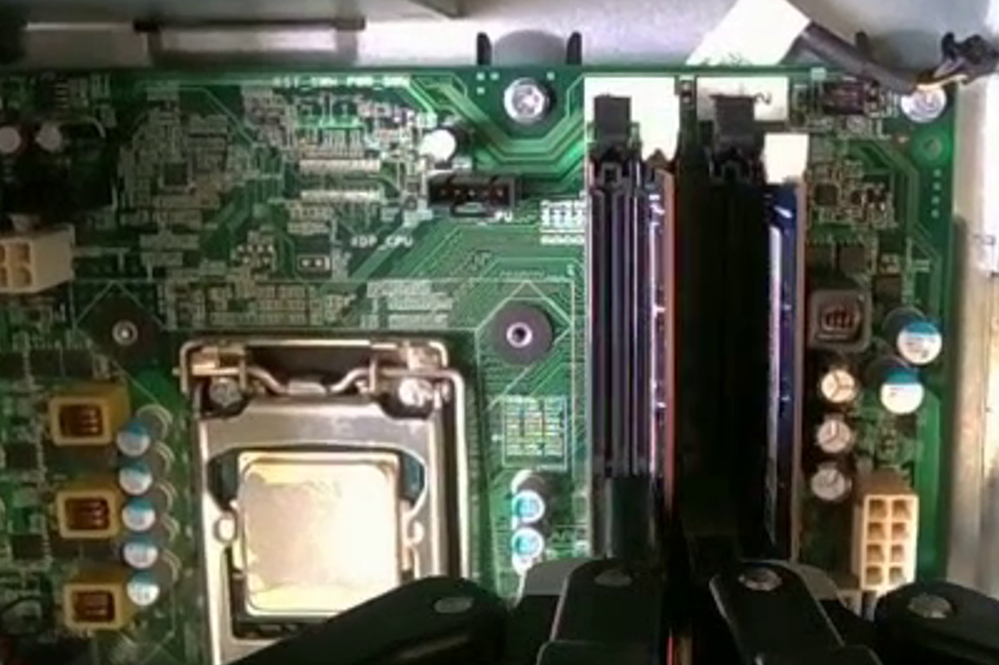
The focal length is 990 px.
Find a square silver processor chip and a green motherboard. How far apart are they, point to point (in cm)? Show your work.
Square silver processor chip: at (323, 521), depth ≈ 18.6 cm
Green motherboard: at (173, 361), depth ≈ 18.7 cm
Offset across the image ≈ 4.2 cm
Depth offset = 18.7 - 18.6 = 0.1 cm
Straight-line distance = √(offset across the image² + depth offset²) = √(4.2² + 0.1²) = 4.2 cm
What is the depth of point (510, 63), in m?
0.188
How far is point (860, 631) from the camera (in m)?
0.109
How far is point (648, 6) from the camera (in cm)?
18.7
